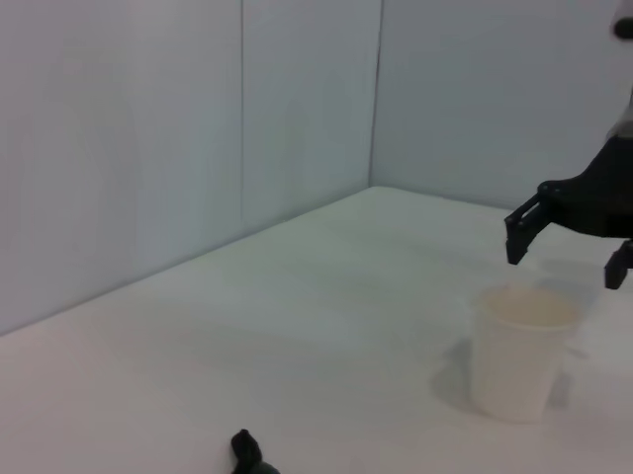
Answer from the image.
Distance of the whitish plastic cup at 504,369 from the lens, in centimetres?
About 42.1 cm
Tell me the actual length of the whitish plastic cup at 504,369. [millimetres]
About 100 mm
